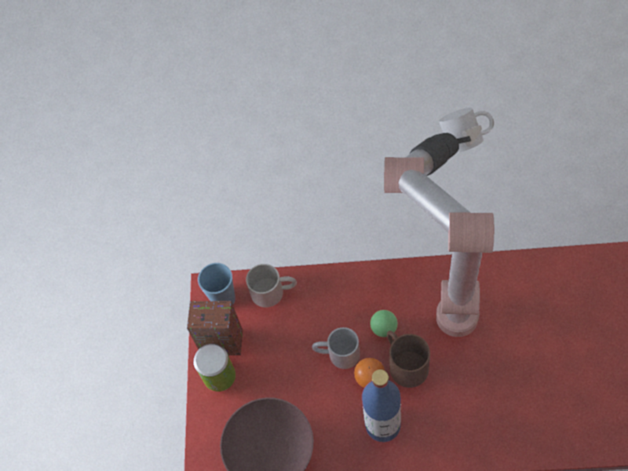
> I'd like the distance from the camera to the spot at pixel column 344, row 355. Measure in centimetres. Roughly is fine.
191 centimeters
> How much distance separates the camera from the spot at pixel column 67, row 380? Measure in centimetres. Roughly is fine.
290 centimeters
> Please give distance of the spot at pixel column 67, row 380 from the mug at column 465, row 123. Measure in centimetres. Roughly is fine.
167 centimeters
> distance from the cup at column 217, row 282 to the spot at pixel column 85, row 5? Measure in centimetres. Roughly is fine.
211 centimeters
